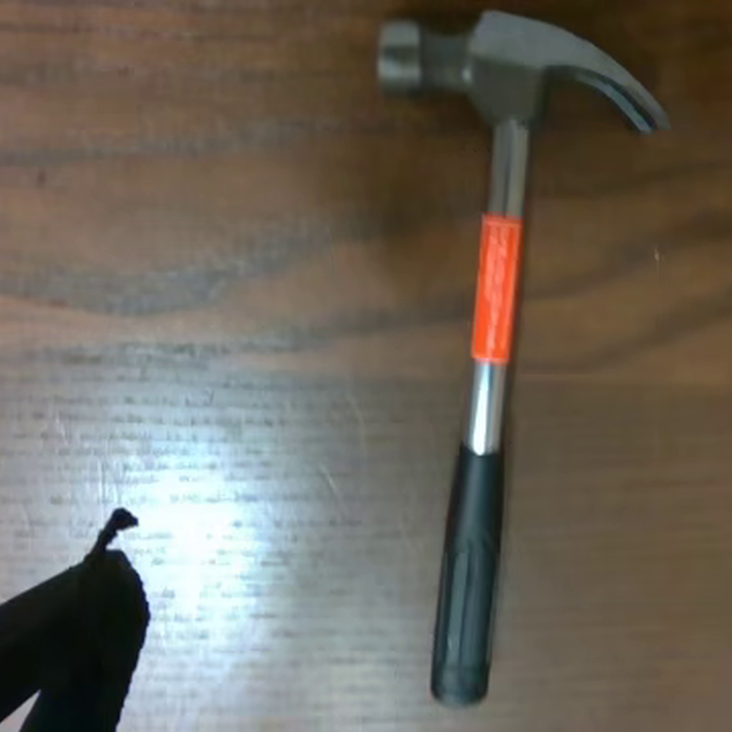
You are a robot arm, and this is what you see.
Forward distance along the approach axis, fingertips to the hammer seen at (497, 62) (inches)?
3.3
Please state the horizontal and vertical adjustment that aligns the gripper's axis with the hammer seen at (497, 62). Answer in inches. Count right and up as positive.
(0.4, 2.8)
